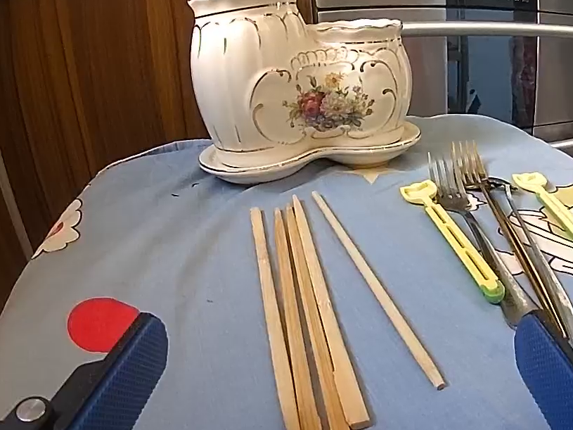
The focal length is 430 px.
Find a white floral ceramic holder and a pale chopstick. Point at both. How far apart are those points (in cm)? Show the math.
White floral ceramic holder: at (281, 88), depth ≈ 29.7 cm
Pale chopstick: at (406, 333), depth ≈ 17.5 cm
Offset in the image plane ≈ 15.1 cm
Depth offset = 29.7 - 17.5 = 12.2 cm
Distance = sqrt(offset in the image plane^2 + depth offset^2) = sqrt(15.1^2 + 12.2^2) = 19.4 cm
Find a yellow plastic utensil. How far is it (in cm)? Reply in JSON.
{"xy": [418, 193], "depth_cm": 30.5}
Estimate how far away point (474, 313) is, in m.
0.18
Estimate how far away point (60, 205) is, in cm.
52.9
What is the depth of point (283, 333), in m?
0.18
